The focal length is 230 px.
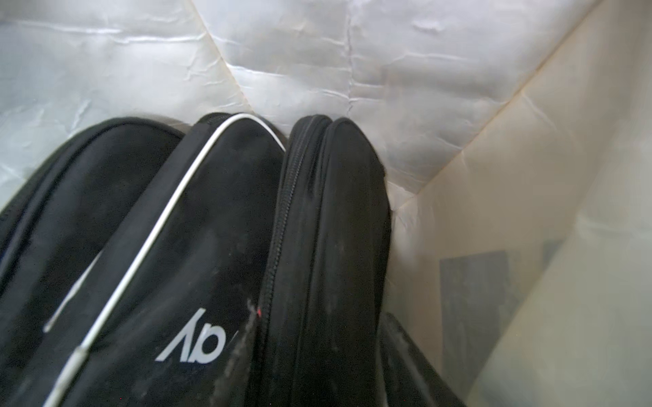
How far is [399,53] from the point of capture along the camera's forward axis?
106 millimetres

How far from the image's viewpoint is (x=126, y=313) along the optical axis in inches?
4.17

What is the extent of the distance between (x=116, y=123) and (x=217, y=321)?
127 mm

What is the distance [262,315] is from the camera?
86 millimetres

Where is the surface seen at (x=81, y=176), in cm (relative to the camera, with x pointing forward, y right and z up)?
(12.7, -13.4, 1.3)

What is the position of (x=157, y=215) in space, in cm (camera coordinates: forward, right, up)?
(12.2, -8.8, -0.7)

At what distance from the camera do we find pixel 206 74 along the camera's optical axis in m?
0.143

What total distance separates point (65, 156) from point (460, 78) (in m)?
0.204

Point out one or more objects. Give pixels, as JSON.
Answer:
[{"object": "black zipped paddle case", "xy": [335, 229]}]

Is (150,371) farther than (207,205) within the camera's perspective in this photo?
No

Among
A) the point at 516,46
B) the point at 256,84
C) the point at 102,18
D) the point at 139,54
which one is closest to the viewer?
the point at 516,46

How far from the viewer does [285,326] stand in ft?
0.277

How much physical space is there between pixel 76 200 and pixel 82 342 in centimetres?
7.1

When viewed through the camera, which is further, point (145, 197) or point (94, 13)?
point (145, 197)

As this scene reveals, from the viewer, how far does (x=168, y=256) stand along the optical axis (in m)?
0.121

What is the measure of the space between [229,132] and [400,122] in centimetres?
11.1

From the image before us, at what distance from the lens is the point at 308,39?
0.381ft

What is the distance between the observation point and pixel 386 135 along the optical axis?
159 mm
